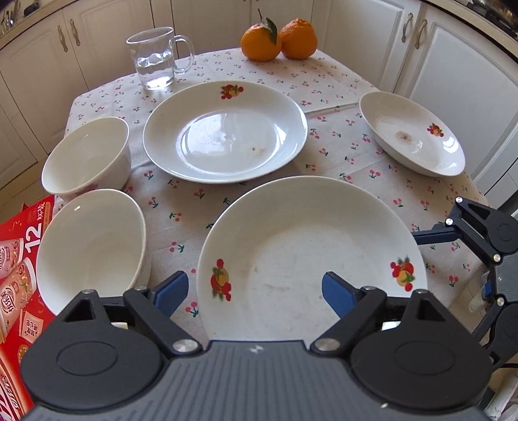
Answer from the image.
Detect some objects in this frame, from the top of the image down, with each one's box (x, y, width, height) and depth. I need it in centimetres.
1. orange fruit: [279, 18, 39, 42]; 37.2 cm
2. orange fruit: [241, 24, 41, 38]; 36.1 cm
3. clear glass cup: [126, 27, 69, 63]; 28.3 cm
4. white plate: [143, 81, 165, 102]; 27.9 cm
5. white plate: [359, 91, 106, 85]; 29.9 cm
6. white bowl: [42, 117, 89, 85]; 23.4 cm
7. white plate: [197, 176, 230, 170]; 19.4 cm
8. white bowl: [36, 189, 115, 125]; 18.5 cm
9. orange fruit: [217, 268, 12, 18]; 17.5 cm
10. orange fruit: [396, 270, 14, 16]; 17.4 cm

